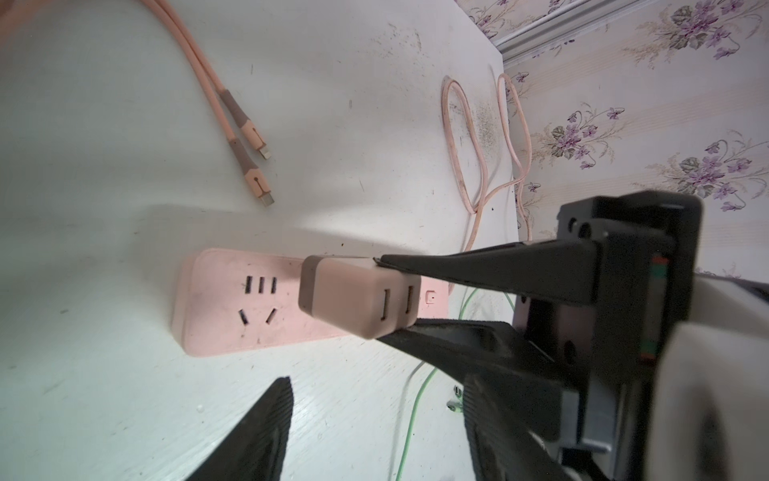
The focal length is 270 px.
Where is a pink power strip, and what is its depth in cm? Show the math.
Position in the image: (236, 309)
Edge pixels: (248, 252), (262, 348)
Size in pixels = √((262 - 248)² + (348 - 252)²) = 97 px
True size ≈ 4.6 cm
Distance = focal length × true size / size in pixels = 270 × 4.6 / 97 = 12.8 cm
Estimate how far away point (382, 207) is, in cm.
24.8
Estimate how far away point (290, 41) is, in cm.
18.4
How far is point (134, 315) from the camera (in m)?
0.118
